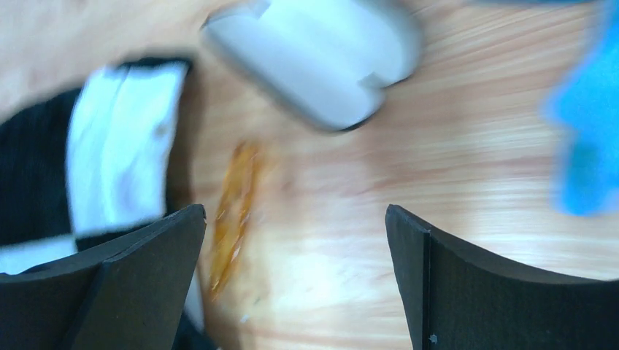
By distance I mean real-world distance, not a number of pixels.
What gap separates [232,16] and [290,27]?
0.051m

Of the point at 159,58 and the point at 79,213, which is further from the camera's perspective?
the point at 159,58

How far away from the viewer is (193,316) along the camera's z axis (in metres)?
0.298

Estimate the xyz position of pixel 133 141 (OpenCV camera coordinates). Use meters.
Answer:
(-0.140, -0.025, 0.251)

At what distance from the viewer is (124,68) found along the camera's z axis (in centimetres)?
28.5

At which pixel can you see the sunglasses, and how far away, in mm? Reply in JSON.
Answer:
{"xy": [232, 211], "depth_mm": 304}

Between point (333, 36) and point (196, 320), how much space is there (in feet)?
0.959

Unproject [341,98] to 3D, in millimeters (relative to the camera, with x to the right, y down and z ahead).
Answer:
(24, -52, 221)

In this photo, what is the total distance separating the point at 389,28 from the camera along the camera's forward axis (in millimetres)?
232

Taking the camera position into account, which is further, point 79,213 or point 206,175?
point 206,175

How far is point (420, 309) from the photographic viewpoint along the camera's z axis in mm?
105

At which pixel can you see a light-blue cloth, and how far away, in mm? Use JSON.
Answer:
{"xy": [584, 146], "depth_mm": 180}

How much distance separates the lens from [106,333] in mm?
78

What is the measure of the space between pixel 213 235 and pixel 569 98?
0.302 meters

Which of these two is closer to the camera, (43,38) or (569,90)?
(569,90)

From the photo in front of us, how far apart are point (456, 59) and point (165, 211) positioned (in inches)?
10.56

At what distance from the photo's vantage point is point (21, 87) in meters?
0.469

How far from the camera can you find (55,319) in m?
0.062

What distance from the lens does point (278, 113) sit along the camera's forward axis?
0.278m
